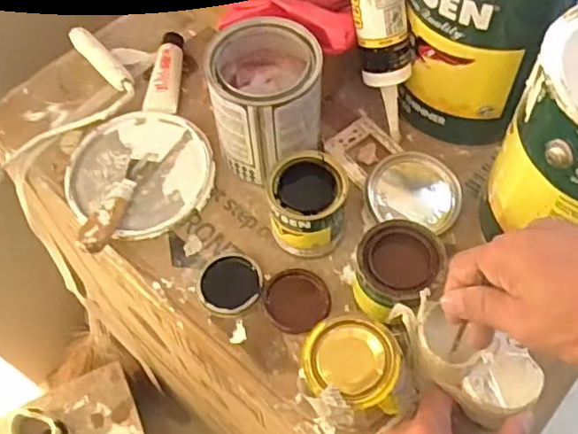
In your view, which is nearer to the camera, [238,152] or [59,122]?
[238,152]

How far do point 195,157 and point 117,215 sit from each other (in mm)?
104

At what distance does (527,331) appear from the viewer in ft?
1.15

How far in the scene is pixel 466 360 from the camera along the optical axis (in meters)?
0.46

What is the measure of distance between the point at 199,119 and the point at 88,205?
14.9 centimetres

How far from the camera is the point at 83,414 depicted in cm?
117.0

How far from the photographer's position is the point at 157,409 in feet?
4.45

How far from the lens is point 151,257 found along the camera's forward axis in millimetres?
607

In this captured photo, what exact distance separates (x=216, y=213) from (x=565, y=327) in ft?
1.22

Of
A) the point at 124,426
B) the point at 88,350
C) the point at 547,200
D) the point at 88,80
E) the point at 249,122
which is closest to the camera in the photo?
the point at 547,200

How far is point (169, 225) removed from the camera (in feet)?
2.02

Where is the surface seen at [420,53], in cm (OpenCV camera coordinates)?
(12.5, -15.5, 58.9)

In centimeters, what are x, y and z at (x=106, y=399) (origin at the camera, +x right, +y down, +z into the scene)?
(-35.2, 35.1, 119.5)

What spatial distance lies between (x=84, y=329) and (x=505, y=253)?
1122mm

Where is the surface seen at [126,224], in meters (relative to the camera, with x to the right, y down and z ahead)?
(-0.163, 0.008, 0.618)

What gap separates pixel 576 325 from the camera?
0.33 m

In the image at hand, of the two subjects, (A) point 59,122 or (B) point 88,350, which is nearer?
(A) point 59,122

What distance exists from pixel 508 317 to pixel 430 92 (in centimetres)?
31.1

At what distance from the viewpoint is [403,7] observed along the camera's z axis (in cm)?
55.9

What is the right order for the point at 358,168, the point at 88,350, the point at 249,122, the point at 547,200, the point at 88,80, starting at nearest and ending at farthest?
1. the point at 547,200
2. the point at 249,122
3. the point at 358,168
4. the point at 88,80
5. the point at 88,350

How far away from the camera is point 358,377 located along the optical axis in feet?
1.51

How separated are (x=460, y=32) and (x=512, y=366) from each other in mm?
281

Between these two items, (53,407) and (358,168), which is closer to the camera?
(358,168)
